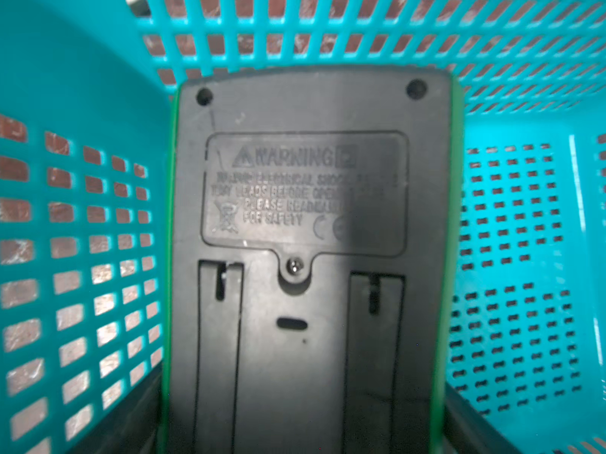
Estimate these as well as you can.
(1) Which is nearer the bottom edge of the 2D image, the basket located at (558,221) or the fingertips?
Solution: The fingertips
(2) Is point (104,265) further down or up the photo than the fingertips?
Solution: Up
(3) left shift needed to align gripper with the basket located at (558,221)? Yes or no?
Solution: No
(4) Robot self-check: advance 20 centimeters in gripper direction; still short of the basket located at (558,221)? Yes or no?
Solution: No
